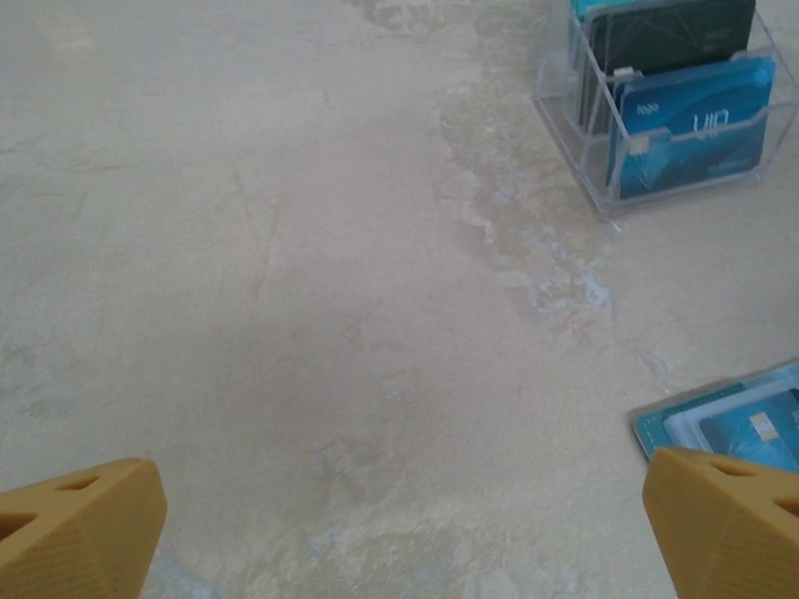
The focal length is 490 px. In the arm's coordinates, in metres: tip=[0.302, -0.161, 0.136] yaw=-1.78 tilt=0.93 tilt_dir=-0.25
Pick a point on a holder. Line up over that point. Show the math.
Holder: pixel (583, 121)
Spot straight below the gripper: (383, 511)
Offset right in the picture ≈ 0.104 m
Offset up in the picture ≈ 0.193 m
Picture right, in the arm's axes = (cos(yaw), sin(yaw)) = (cos(-1.78), sin(-1.78)) = (-0.208, -0.978)
Picture up, in the arm's axes = (-sin(yaw), cos(yaw)) = (0.978, -0.208)
Move = offset right * picture right + offset up * picture up = 0.104 * (-0.208, -0.978) + 0.193 * (0.978, -0.208) = (0.167, -0.142) m
Goal = tip + move = (0.302, -0.161) + (0.167, -0.142) = (0.469, -0.303) m
Distance to move = sqrt(0.167^2 + (-0.142)^2) = 0.219 m
Lined up before the move (within 0.02 m)? 0.219 >= 0.02, so no
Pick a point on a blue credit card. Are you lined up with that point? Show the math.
Blue credit card: pixel (703, 99)
Spot straight below the gripper: (383, 511)
Offset right in the picture ≈ 0.160 m
Offset up in the picture ≈ 0.191 m
Picture right, in the arm's axes = (cos(yaw), sin(yaw)) = (cos(-1.78), sin(-1.78)) = (-0.208, -0.978)
Picture up, in the arm's axes = (-sin(yaw), cos(yaw)) = (0.978, -0.208)
Move = offset right * picture right + offset up * picture up = 0.160 * (-0.208, -0.978) + 0.191 * (0.978, -0.208) = (0.154, -0.196) m
Goal = tip + move = (0.302, -0.161) + (0.154, -0.196) = (0.456, -0.357) m
Distance to move = sqrt(0.154^2 + (-0.196)^2) = 0.249 m
Lined up (within 0.02 m)? 0.249 >= 0.02, so no
